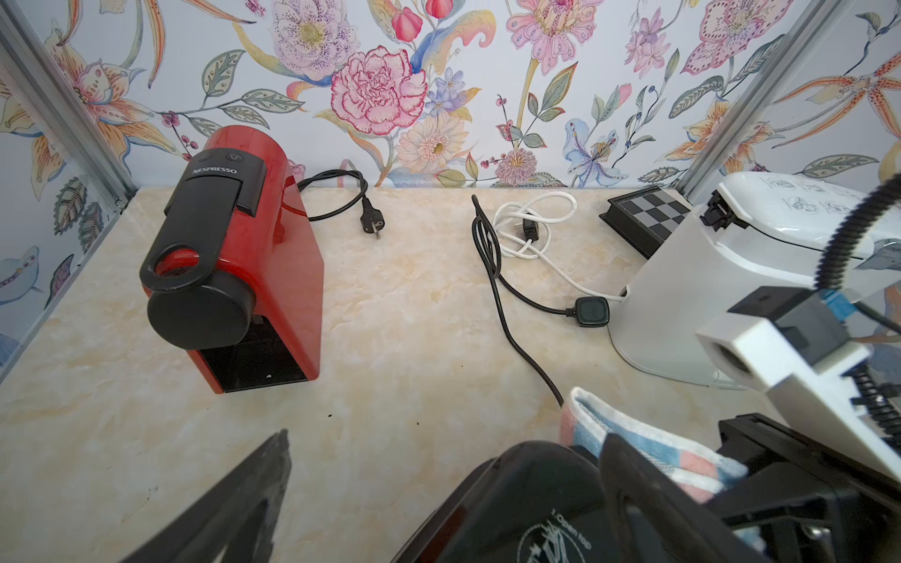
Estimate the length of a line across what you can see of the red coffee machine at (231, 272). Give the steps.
Physical span ≈ 24.7 cm
Edge pixels: (211, 136), (249, 388)
Span in pixels = √((249 - 211)² + (388 - 136)²) = 255 px
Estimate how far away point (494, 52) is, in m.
0.517
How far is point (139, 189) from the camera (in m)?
0.561
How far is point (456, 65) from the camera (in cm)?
52.0
